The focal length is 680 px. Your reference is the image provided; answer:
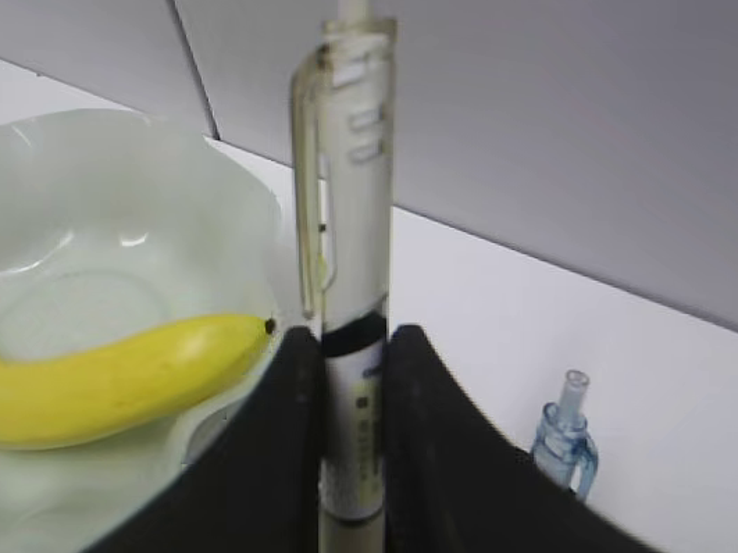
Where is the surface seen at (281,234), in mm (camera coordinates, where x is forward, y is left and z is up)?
(348, 45, 22)

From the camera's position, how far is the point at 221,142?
38.7 centimetres

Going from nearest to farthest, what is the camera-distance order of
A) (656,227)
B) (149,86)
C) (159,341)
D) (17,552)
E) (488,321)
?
(17,552) < (159,341) < (656,227) < (488,321) < (149,86)

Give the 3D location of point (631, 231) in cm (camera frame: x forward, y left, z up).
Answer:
(28.8, -11.0, 1.9)

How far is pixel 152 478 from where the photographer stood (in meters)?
0.267

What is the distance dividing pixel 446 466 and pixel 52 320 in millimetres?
295

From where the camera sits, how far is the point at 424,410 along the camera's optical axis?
9.1cm

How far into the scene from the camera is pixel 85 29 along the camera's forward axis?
14.37 inches

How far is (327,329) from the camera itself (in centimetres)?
10.8

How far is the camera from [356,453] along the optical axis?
0.115 meters

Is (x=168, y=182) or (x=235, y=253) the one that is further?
(x=168, y=182)

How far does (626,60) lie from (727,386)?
0.484ft

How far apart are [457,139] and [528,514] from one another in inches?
9.48

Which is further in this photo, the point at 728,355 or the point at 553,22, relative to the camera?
the point at 728,355

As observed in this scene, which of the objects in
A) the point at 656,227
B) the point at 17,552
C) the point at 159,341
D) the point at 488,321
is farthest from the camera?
the point at 488,321

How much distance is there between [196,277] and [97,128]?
0.089m

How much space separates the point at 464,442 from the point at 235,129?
0.317 metres

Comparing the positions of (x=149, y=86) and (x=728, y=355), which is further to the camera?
(x=149, y=86)

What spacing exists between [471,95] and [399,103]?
0.118 ft

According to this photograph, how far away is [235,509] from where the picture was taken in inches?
2.76

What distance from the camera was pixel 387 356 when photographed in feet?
0.354

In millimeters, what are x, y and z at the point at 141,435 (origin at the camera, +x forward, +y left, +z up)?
(283, 93, -65)

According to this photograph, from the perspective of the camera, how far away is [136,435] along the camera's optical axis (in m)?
0.283
